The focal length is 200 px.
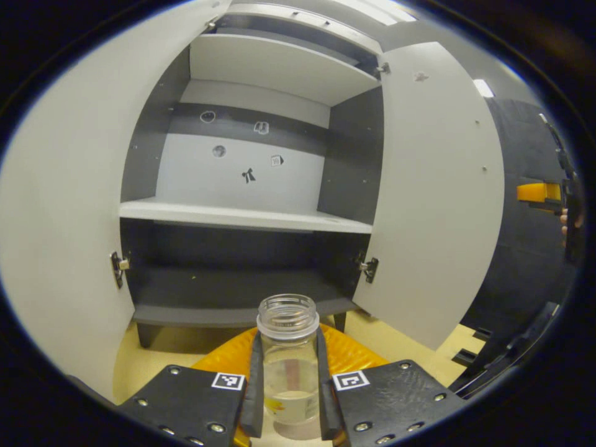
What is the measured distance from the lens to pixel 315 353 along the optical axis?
95 millimetres

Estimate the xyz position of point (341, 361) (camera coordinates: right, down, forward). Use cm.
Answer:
(2.6, 8.7, 8.3)

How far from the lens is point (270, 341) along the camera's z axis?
0.327ft

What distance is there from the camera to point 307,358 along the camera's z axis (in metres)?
0.091

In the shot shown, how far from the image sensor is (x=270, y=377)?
3.18 inches

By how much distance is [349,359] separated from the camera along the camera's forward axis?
0.084 meters

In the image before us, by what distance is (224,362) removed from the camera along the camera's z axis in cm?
7.8

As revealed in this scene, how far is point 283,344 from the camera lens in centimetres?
9.7

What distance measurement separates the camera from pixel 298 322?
107 millimetres

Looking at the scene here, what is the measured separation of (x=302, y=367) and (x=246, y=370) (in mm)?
32

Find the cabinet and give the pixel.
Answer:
(246, 217)

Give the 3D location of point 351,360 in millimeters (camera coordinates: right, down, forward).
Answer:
(32, 86, 83)
